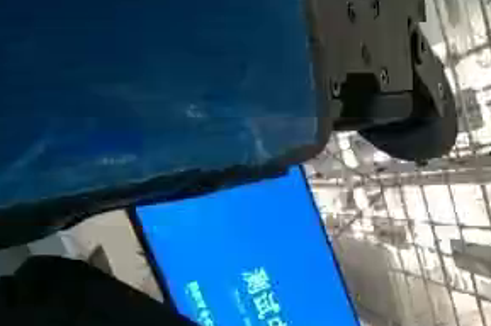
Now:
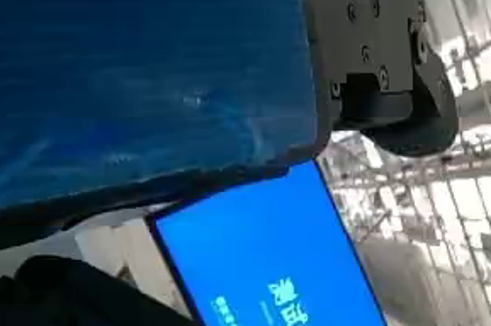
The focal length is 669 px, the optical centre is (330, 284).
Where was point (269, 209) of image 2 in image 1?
[248, 199]
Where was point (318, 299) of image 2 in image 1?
[292, 292]
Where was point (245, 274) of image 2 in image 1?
[220, 262]
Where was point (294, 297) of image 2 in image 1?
[267, 287]
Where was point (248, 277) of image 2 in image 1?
[223, 265]
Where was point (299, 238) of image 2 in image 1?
[277, 230]
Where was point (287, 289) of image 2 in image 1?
[261, 278]
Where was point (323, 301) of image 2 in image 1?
[297, 294]
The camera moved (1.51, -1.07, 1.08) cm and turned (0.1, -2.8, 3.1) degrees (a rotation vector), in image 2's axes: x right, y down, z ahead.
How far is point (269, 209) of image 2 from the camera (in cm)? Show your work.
Match in image 1: (248, 199)
Lens distortion: small
With the camera's turn undone = (248, 199) rotated by (-0.1, 2.8, -3.1) degrees = (277, 204)
Disparity in x = 277 − 269 = 8 px, too small to triangulate
Estimated depth ≈ 133.9 cm
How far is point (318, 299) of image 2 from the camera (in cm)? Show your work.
Match in image 1: (292, 292)
Lens distortion: small
With the camera's turn undone = (292, 292) rotated by (-0.1, 2.8, -3.1) degrees = (325, 294)
Disparity in x = 325 − 318 = 7 px, too small to triangulate
Estimated depth ≈ 135.9 cm
